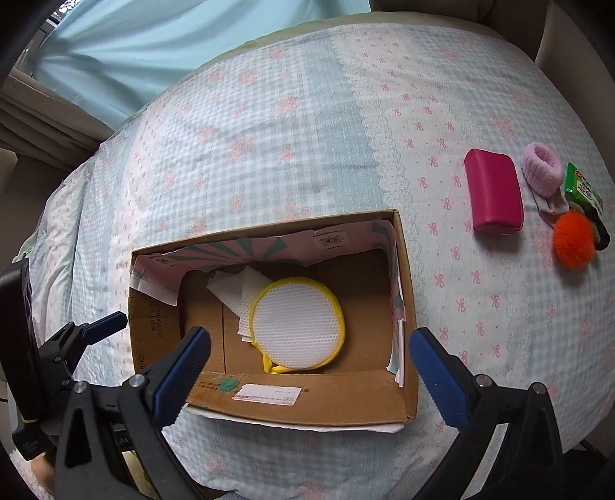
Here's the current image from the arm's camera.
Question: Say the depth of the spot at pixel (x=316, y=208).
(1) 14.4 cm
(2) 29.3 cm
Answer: (2) 29.3 cm

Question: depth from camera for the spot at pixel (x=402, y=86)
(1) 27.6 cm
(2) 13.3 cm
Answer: (1) 27.6 cm

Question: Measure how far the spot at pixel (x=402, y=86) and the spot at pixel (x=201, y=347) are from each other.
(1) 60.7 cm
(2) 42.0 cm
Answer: (2) 42.0 cm

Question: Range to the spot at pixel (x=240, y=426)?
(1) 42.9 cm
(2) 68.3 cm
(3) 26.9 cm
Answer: (3) 26.9 cm

